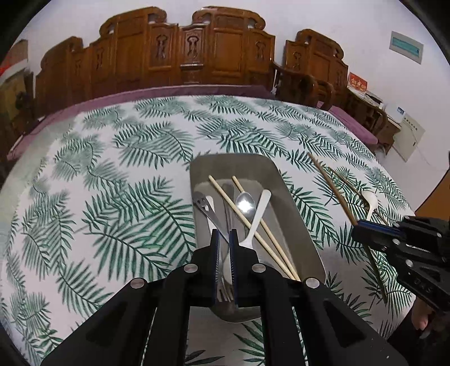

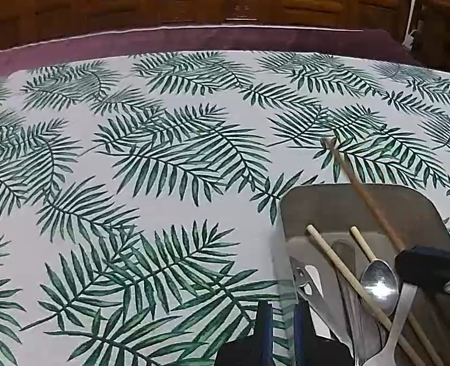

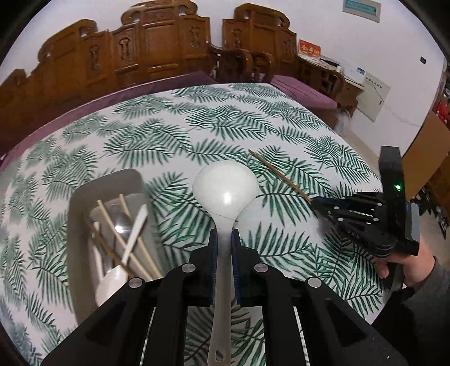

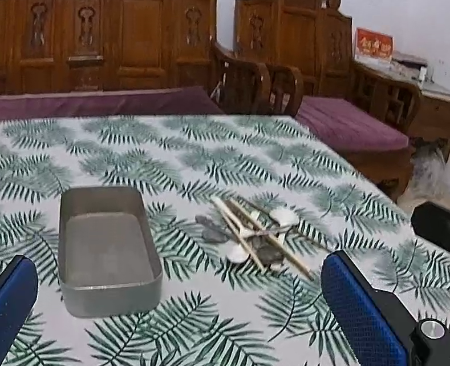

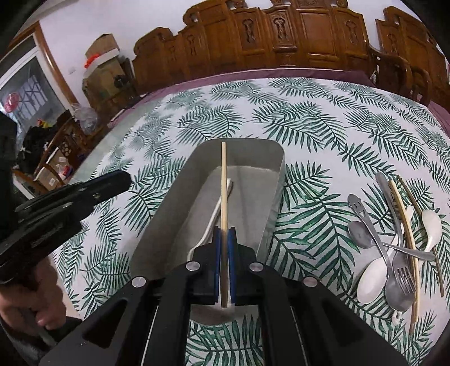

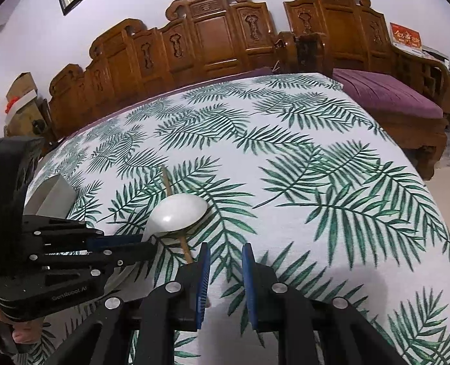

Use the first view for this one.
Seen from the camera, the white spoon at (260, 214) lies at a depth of two hundred thirty-one millimetres.
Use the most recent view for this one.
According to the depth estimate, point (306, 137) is two hundred fifty-four millimetres from the camera.
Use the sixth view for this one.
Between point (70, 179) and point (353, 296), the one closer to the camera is point (353, 296).
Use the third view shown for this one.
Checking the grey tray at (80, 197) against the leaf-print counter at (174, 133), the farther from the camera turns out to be the leaf-print counter.
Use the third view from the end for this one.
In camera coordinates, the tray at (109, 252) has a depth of four hundred seventy-two millimetres.
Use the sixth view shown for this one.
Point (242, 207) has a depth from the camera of one hundred ninety-one millimetres.
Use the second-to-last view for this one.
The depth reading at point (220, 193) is two hundred forty-three millimetres.
